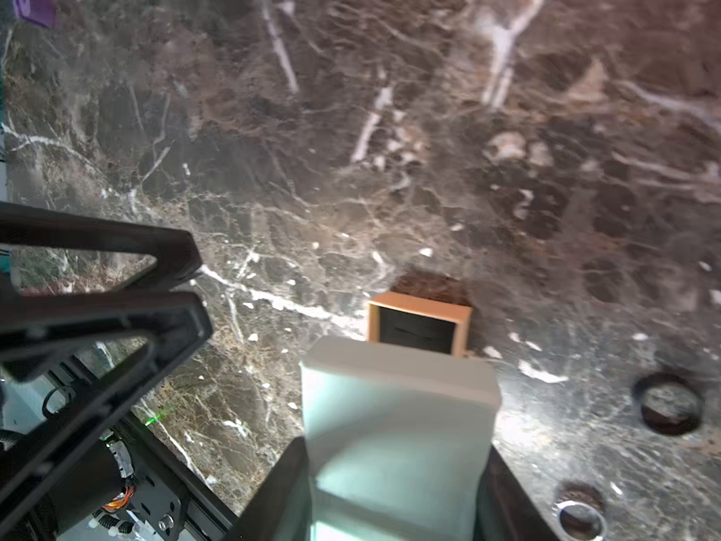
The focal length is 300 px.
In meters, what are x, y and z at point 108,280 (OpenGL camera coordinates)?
(-0.241, -0.009, -0.311)

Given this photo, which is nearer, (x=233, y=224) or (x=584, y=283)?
(x=584, y=283)

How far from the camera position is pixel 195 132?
0.227 m

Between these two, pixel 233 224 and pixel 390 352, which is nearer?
pixel 390 352

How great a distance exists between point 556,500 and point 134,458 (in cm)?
37.7

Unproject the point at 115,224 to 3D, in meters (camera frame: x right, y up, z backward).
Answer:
(-0.088, 0.015, -0.116)

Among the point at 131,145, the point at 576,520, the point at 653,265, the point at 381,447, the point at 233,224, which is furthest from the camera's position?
the point at 131,145

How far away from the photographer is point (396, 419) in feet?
0.241

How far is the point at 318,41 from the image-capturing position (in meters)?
0.173

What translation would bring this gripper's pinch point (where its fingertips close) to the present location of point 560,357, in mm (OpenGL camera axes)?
(88, 14, -44)

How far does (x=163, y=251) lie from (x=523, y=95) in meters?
0.162

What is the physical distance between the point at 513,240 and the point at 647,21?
3.46 inches

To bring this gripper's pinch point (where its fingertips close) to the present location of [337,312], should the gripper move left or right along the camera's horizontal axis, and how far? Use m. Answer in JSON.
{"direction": "left", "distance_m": 0.021}

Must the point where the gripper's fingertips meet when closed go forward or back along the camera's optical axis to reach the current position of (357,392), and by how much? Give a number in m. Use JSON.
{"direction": "back", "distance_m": 0.018}

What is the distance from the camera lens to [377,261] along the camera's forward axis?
17.5 cm

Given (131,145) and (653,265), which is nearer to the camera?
(653,265)

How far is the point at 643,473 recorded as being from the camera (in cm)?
12.7

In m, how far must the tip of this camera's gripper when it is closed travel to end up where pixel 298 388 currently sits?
0.137

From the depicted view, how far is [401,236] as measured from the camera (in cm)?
16.6

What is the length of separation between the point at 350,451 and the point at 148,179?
0.889 feet

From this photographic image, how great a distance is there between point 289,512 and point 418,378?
41 millimetres

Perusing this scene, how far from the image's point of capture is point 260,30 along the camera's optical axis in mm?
190

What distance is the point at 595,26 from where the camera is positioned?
116 millimetres

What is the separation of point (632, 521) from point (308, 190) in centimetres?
23.2

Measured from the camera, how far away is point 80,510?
295mm

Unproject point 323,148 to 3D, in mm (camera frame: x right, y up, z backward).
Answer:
(-21, 66, -181)

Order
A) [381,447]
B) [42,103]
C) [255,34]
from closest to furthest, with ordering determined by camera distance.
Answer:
1. [381,447]
2. [255,34]
3. [42,103]
